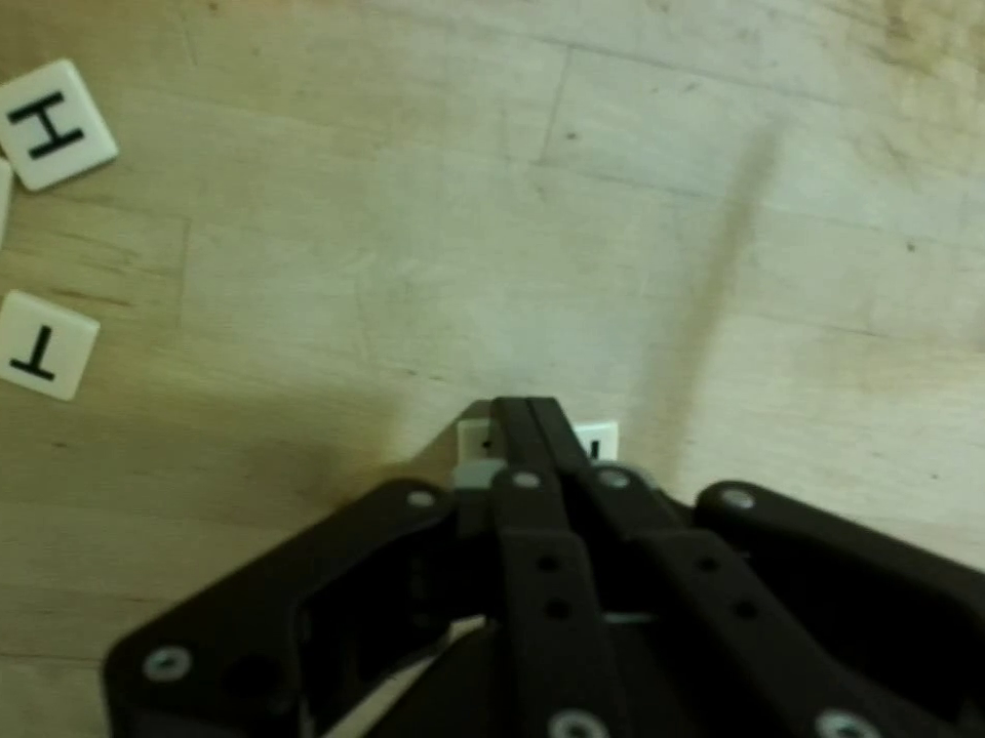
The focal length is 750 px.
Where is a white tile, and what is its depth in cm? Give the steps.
Location: (44, 119)
Edge pixels: (3, 148), (94, 103)
Size in pixels = √((94 - 3)² + (148 - 103)²) = 102 px
Actual size ≈ 1.9 cm
Distance = focal length × actual size / size in pixels = 750 × 1.9 / 102 = 14.0 cm
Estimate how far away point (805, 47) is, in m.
0.151
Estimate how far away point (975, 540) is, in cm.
20.0
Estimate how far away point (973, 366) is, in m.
0.181
